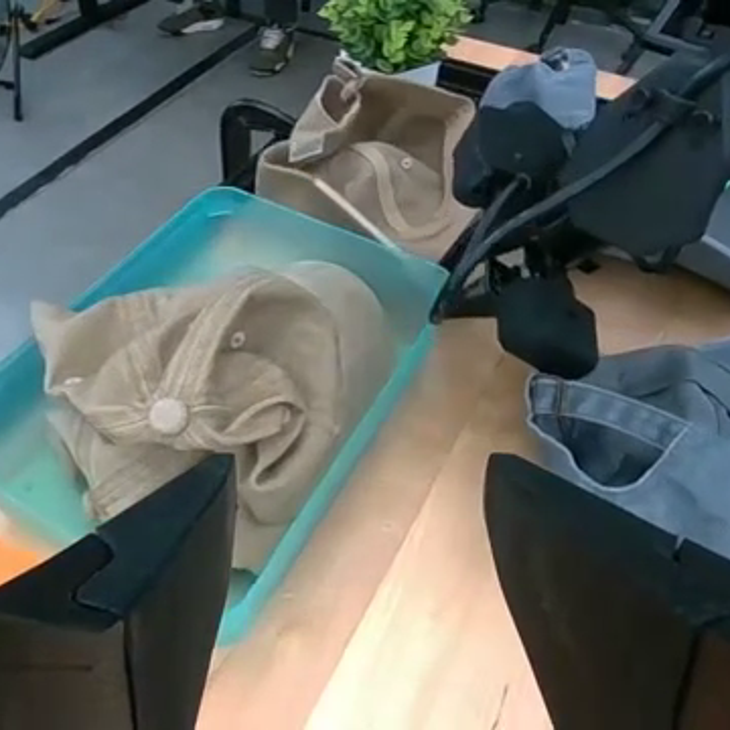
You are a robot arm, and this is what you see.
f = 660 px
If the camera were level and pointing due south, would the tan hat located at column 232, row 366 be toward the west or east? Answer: east
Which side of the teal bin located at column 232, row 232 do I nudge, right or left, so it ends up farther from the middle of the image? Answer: right
